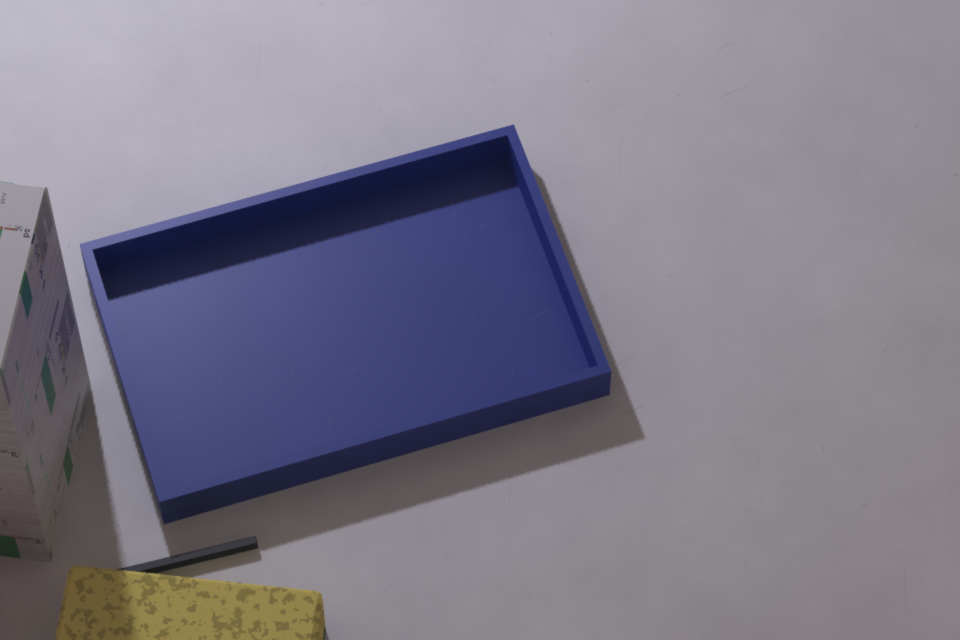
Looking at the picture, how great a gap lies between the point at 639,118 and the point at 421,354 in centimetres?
16.2

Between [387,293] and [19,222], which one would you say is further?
[387,293]

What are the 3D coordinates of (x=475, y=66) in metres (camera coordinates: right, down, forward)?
(-0.002, -0.119, 1.529)

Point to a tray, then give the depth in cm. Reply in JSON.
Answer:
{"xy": [343, 322], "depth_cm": 145.8}

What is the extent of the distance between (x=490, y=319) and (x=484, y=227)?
48 mm

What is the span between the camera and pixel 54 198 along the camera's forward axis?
1493mm

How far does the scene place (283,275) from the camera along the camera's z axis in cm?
147.0

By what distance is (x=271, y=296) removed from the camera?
57.65 inches

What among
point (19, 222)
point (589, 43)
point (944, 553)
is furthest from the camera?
point (589, 43)

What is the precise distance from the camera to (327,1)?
5.077 ft

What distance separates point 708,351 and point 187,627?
27.1 cm

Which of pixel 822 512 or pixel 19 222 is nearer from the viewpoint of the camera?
pixel 19 222

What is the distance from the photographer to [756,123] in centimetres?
151.3

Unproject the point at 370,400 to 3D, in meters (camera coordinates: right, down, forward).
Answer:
(-0.048, 0.036, 1.438)

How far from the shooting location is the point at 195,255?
1.475 m

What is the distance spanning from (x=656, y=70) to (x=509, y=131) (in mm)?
87

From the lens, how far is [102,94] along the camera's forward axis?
4.992 ft

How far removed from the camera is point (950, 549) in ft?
4.611
